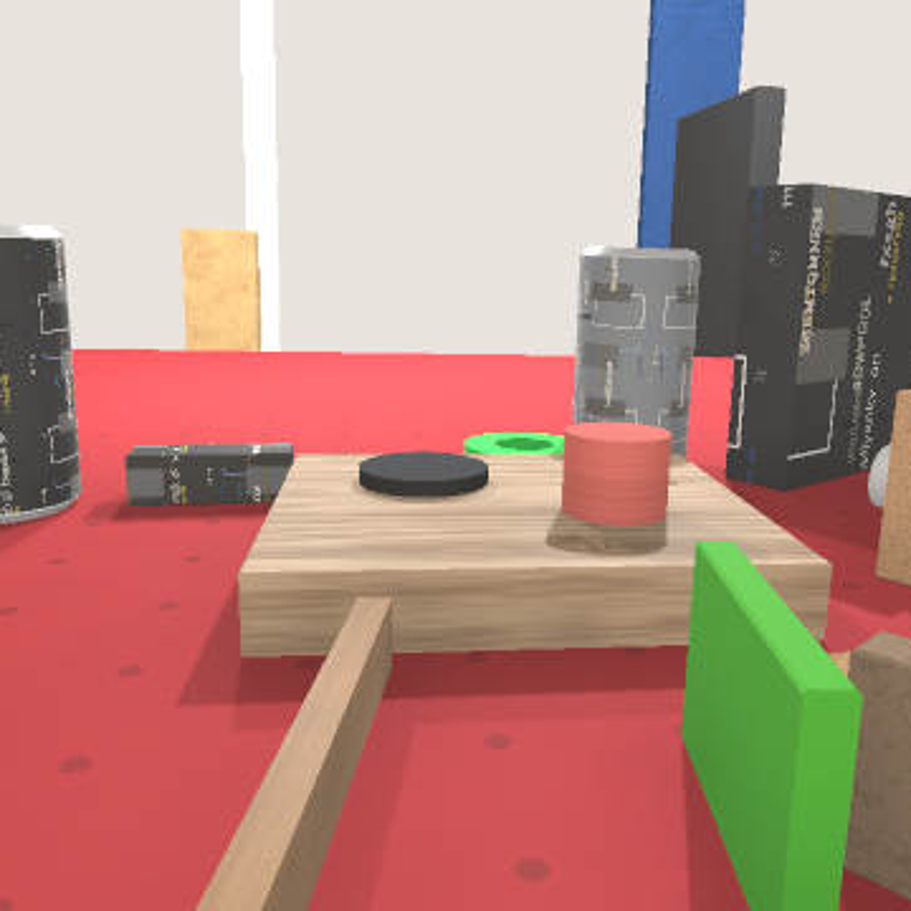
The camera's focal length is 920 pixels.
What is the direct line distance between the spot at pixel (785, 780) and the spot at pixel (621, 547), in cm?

Approx. 14.7cm

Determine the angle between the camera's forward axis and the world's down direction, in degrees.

Approx. 78 deg

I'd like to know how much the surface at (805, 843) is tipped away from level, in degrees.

Approx. 90 deg

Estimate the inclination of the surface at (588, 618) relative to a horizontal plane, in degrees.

Approx. 90 deg

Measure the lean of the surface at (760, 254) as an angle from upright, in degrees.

Approx. 0 deg

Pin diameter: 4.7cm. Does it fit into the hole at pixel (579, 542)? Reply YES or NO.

NO

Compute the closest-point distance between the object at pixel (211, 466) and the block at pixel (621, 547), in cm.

Approx. 1.2cm

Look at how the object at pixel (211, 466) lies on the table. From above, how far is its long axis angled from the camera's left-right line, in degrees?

Approx. 9 deg

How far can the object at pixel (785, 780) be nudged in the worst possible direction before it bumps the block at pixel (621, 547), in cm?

Approx. 5.5cm

